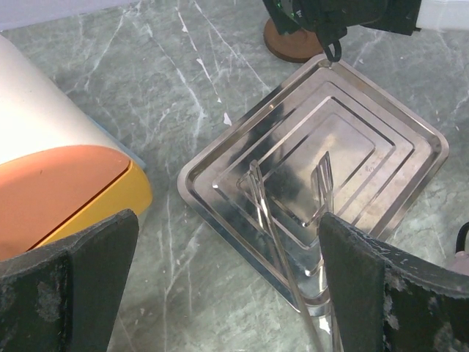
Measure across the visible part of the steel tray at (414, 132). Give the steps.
True span ≈ 26.3 cm
Edges: (242, 117), (388, 237)
Span in the image = √((388 - 242)² + (237 - 117)²) = 189 px
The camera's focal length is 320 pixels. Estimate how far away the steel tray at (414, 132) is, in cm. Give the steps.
Depth = focal length · true span / span in the image = 320 · 26.3 / 189 = 44.5 cm
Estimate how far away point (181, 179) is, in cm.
42.3
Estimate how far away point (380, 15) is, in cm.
24.3
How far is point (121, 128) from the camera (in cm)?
45.6
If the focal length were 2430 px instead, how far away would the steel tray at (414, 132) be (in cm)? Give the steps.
Depth = focal length · true span / span in the image = 2430 · 26.3 / 189 = 338.1 cm
